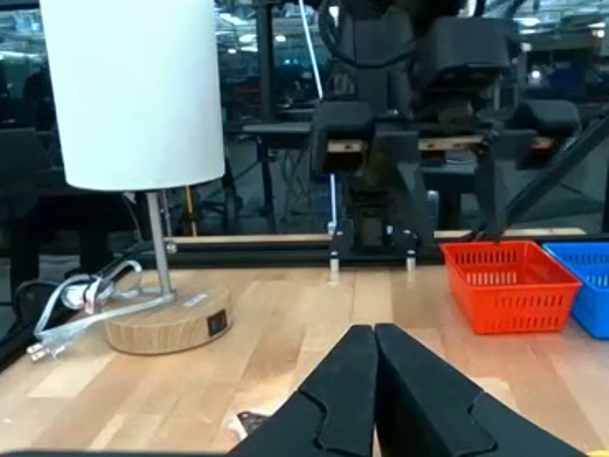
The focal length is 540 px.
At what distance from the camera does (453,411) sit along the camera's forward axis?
0.217 ft

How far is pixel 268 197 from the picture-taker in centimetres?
293.6

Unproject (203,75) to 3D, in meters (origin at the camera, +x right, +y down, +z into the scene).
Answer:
(-0.093, -0.141, 0.504)

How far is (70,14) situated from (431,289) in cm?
48.2

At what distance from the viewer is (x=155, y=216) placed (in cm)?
55.3

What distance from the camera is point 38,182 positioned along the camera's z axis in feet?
6.528

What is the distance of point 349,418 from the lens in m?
0.065

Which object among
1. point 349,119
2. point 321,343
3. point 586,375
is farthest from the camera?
point 321,343

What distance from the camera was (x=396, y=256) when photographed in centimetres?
74.9

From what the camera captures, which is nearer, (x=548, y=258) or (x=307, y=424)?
(x=307, y=424)

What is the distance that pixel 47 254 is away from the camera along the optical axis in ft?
8.492

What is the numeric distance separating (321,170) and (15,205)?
6.852ft

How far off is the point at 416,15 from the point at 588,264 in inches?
16.08

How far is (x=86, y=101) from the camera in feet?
1.545

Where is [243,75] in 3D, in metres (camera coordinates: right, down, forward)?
(-0.313, -0.791, 2.812)

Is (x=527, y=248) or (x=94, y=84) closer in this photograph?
(x=94, y=84)

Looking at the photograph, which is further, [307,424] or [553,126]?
[553,126]

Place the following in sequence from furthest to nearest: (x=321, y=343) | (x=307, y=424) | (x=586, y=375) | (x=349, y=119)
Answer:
(x=321, y=343) > (x=586, y=375) > (x=349, y=119) > (x=307, y=424)

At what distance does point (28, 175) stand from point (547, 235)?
191.1 cm

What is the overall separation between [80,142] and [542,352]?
46.7cm

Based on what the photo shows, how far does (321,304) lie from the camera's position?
64.2 cm

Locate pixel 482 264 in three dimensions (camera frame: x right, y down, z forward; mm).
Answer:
(222, 46, 657)

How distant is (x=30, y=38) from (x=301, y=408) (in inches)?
167.75
